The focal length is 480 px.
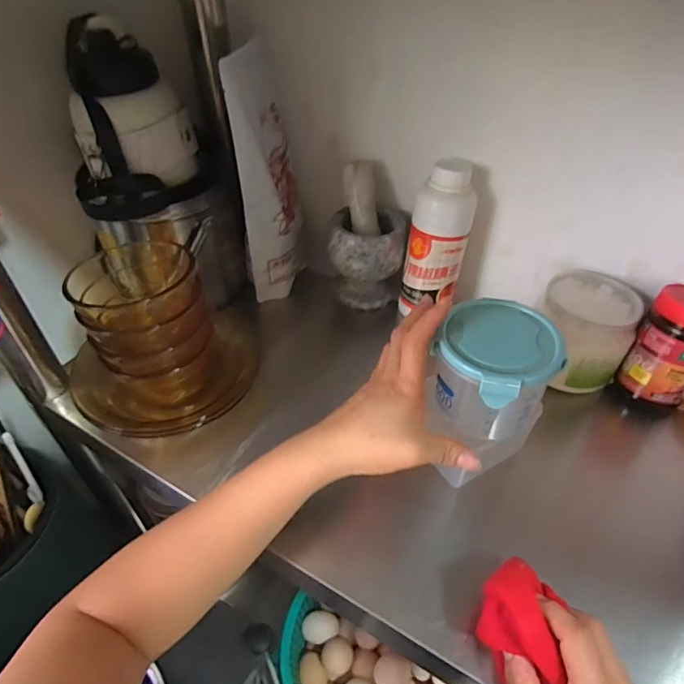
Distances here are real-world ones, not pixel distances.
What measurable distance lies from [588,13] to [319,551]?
0.585m

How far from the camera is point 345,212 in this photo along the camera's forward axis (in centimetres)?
60.6

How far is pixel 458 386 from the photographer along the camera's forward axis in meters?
0.396

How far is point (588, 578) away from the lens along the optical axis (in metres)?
0.675

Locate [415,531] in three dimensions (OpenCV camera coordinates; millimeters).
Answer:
(86, 222, 549)

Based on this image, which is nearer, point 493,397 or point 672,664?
point 493,397

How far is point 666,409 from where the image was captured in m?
0.514

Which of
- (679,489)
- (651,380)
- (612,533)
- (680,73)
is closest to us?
(680,73)

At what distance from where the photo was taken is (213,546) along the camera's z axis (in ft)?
1.069

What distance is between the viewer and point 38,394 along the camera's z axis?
0.512 meters

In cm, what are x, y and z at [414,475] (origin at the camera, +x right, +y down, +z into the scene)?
(8.5, 15.8, 55.3)

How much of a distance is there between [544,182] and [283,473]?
407 millimetres

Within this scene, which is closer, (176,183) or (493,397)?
(493,397)

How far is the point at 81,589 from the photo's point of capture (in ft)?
1.110

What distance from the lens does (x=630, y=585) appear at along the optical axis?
65.1 cm

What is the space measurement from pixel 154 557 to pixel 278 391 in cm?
53.1

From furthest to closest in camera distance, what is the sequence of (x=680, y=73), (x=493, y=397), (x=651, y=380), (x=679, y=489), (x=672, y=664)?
(x=672, y=664) → (x=679, y=489) → (x=651, y=380) → (x=680, y=73) → (x=493, y=397)

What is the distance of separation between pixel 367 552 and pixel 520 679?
258mm

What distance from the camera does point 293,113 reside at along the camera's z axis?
24.60 inches

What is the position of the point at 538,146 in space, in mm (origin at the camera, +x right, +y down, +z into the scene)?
(204, -202, 495)

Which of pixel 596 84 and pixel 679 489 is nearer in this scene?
pixel 596 84

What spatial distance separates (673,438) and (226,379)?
1.684 ft

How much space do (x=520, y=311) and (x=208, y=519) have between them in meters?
0.297
